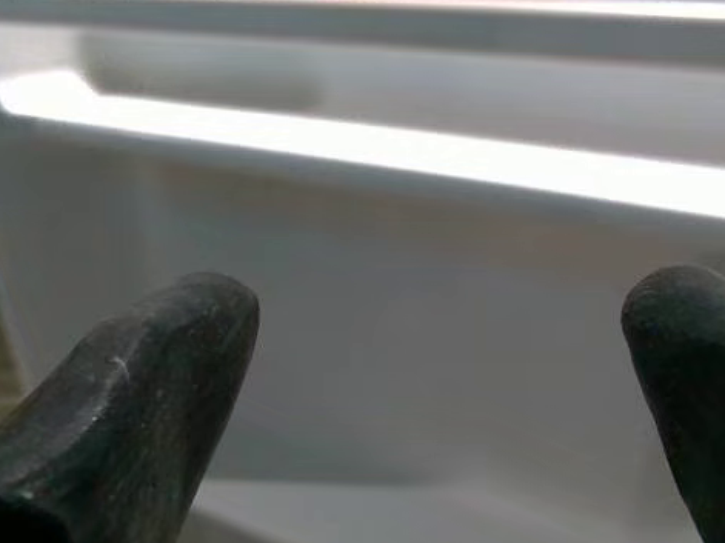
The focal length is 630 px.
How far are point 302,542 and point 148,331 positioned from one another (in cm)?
26.6

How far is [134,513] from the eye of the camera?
6.4 centimetres

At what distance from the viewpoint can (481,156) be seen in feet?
0.547

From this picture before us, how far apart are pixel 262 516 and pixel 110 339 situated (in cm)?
27.6

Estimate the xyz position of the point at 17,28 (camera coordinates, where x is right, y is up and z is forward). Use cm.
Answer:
(-13.1, 9.2, 23.6)

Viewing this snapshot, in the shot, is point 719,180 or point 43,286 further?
point 43,286

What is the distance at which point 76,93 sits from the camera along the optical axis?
24.9 cm

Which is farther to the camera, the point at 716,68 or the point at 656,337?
the point at 716,68

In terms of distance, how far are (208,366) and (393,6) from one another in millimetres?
113

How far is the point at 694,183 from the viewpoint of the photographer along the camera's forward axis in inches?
5.63

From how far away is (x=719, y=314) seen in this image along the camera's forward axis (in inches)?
3.11

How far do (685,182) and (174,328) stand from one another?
0.408 ft

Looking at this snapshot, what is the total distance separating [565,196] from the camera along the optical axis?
0.498 feet

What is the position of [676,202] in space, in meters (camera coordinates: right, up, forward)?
(0.073, 0.016, 0.141)

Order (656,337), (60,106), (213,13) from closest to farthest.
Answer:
1. (656,337)
2. (213,13)
3. (60,106)

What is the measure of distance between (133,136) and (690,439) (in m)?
0.196

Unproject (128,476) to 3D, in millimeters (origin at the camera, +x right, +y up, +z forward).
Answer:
(-24, -21, 63)

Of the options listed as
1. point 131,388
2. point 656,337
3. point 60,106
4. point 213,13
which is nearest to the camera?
point 131,388

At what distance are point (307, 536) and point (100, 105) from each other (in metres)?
0.221

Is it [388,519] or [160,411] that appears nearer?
[160,411]

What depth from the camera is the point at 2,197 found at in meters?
0.270

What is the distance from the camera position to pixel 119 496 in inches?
2.41

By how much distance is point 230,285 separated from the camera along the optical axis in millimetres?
97
